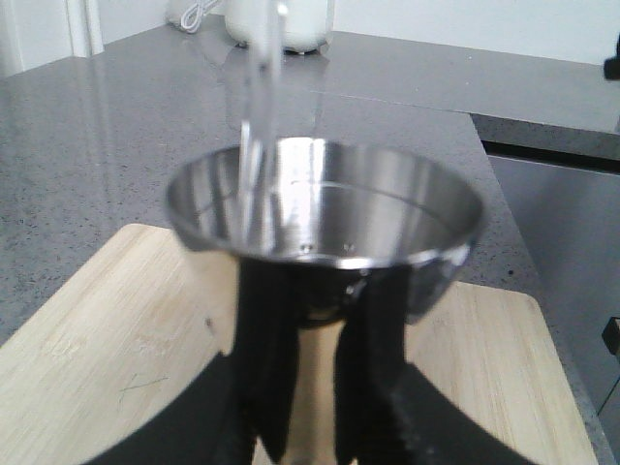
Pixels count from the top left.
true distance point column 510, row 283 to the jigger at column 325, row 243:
21.1 centimetres
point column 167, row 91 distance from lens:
66.1 centimetres
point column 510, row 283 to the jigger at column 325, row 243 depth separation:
15.3 centimetres
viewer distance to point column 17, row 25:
64.6 centimetres
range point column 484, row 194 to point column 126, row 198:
33.8 centimetres
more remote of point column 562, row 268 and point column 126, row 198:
Point column 562, row 268
